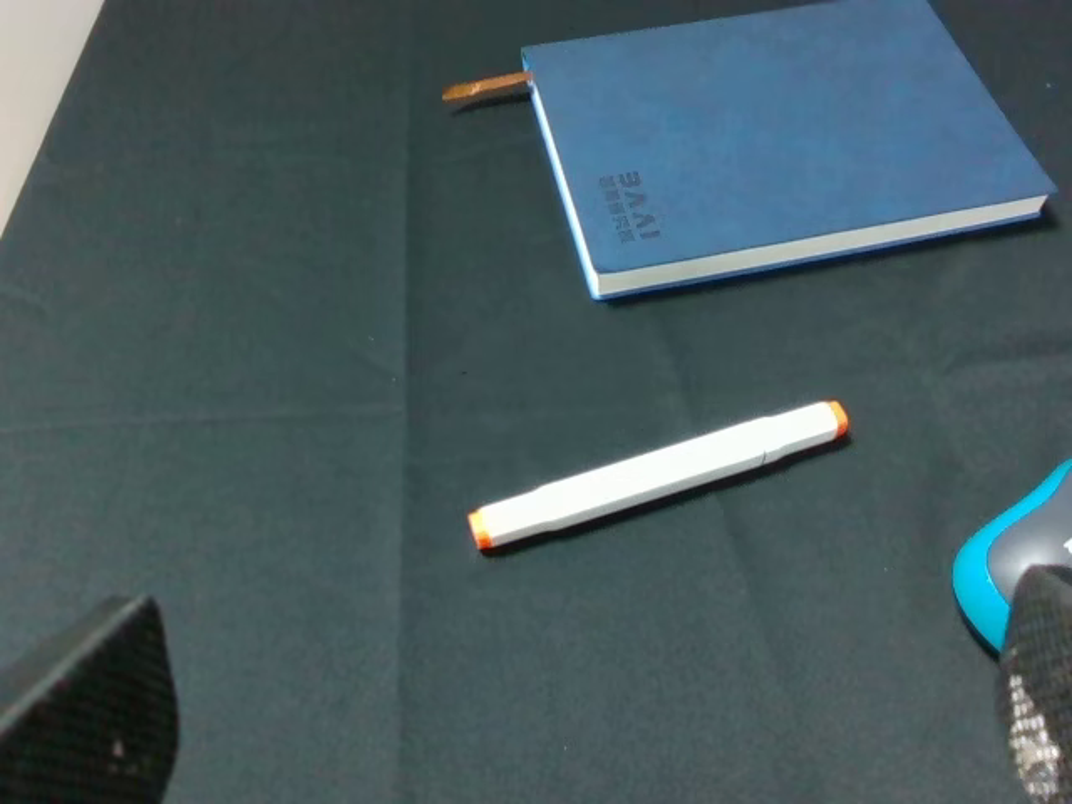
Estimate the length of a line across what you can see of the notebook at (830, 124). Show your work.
Real size ≈ 21.1 cm
Opposite edges: (553, 176), (991, 95)
Size in the image = √((991 − 553)² + (176 − 95)²) = 445 px
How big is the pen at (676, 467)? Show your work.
Real size ≈ 15.1 cm
Opposite edges: (471, 532), (846, 415)
Size in the image = √((846 − 471)² + (532 − 415)²) = 393 px
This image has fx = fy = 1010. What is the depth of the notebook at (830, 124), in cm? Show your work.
Distance = focal length × real size / size in the image = 1010 × 21.1 / 445 = 47.9 cm
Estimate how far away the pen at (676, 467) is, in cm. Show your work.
Distance = focal length × real size / size in the image = 1010 × 15.1 / 393 = 38.8 cm
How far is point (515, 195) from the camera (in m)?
0.48
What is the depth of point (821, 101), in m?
0.48
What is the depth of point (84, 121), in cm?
51.5
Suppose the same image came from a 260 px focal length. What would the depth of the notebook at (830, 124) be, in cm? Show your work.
Distance = focal length × real size / size in the image = 260 × 21.1 / 445 = 12.3 cm
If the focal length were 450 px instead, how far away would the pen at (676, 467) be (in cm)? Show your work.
Distance = focal length × real size / size in the image = 450 × 15.1 / 393 = 17.3 cm
